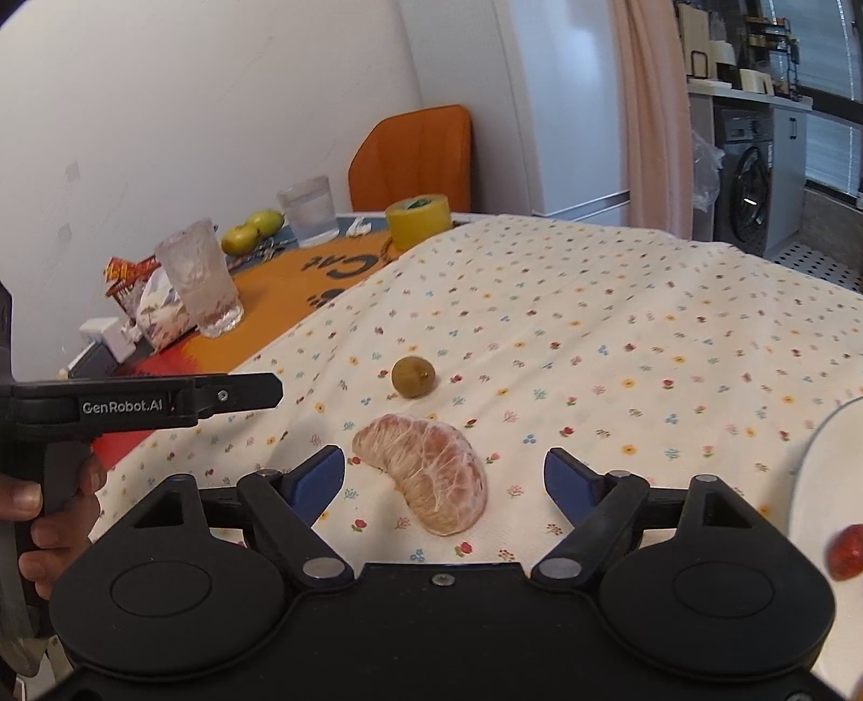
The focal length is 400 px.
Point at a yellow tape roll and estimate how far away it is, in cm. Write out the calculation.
Pixel: (415, 220)
Edge pixels: (389, 230), (450, 211)
Size in pixels = √((450 - 389)² + (230 - 211)²) = 64 px
Actual size ≈ 7.7 cm
Distance from the camera = focal length · actual size / size in pixels = 400 · 7.7 / 64 = 48.1 cm
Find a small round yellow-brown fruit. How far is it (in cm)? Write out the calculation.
Pixel: (411, 376)
Edge pixels: (390, 377), (435, 377)
Size in pixels = 435 - 390 = 45 px
Actual size ≈ 2.9 cm
Distance from the camera = focal length · actual size / size in pixels = 400 · 2.9 / 45 = 25.8 cm
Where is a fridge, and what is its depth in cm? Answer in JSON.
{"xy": [534, 69], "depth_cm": 70.1}
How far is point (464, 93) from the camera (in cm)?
89.9
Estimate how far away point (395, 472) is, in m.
0.20
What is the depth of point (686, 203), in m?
0.98
